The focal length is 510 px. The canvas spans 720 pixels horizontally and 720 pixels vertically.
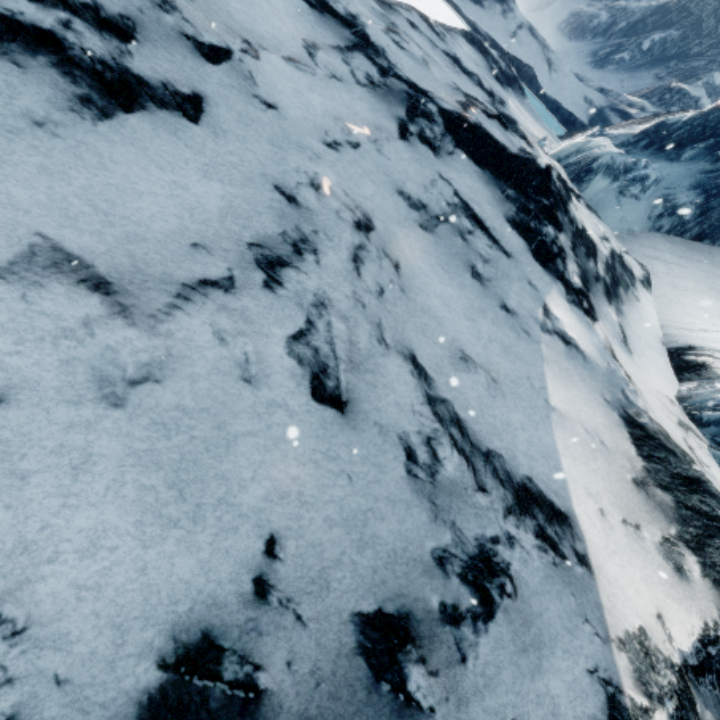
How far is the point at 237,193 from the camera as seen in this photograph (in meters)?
5.87

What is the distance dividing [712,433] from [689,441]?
2.55 metres

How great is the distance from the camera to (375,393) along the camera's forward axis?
5080mm

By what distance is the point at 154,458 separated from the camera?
3.48 meters

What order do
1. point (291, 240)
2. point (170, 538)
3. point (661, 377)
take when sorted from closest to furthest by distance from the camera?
point (170, 538) < point (291, 240) < point (661, 377)

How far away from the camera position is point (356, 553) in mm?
3938

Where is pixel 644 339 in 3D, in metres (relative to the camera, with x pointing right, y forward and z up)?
(7.85, 14.07, 0.59)

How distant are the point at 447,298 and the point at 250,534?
5.35 m

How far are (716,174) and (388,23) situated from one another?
1515 cm

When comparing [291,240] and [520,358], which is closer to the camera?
[291,240]

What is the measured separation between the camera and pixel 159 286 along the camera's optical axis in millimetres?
4302

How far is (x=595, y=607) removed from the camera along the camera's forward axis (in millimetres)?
5113

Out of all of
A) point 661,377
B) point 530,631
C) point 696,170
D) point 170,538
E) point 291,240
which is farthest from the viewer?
point 696,170

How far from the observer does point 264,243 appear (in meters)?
5.56

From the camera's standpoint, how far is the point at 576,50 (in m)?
56.3

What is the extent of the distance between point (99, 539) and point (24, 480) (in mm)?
543

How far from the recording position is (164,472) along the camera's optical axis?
11.4 ft

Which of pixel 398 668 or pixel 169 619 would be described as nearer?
pixel 169 619

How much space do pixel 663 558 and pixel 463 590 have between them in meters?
4.08

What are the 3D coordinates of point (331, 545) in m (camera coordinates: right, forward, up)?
(-0.22, 3.86, -1.39)

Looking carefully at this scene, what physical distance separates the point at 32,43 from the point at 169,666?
218 inches

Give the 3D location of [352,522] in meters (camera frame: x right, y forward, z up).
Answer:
(-0.07, 4.09, -1.29)

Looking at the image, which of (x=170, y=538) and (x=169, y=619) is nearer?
(x=169, y=619)
